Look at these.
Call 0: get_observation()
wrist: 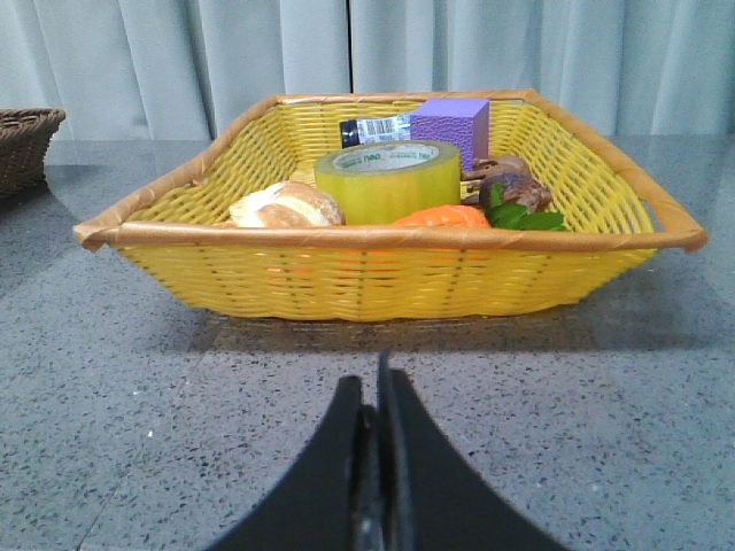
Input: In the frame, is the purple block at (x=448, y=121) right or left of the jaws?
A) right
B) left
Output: A)
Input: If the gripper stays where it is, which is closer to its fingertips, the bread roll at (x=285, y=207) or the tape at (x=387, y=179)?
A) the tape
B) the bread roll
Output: B)
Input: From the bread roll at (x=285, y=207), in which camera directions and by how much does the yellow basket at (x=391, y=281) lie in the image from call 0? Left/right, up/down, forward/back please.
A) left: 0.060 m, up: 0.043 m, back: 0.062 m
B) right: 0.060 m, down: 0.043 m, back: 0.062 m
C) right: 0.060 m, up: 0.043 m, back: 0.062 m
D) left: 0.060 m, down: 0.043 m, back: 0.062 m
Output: B)
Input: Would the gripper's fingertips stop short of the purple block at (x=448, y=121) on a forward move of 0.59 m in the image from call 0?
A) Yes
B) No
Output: B)
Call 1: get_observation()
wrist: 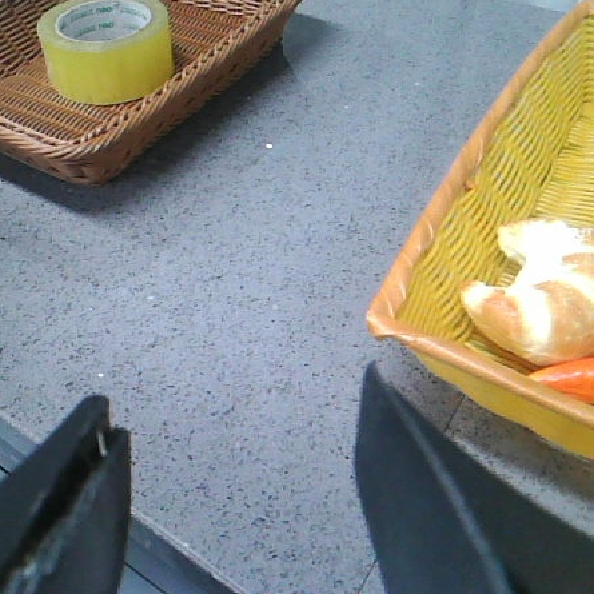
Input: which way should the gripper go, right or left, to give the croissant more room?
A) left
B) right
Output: A)
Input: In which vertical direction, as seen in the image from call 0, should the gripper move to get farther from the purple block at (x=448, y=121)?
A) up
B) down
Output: B)
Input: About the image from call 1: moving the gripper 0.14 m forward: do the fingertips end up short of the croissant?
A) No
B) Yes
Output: B)
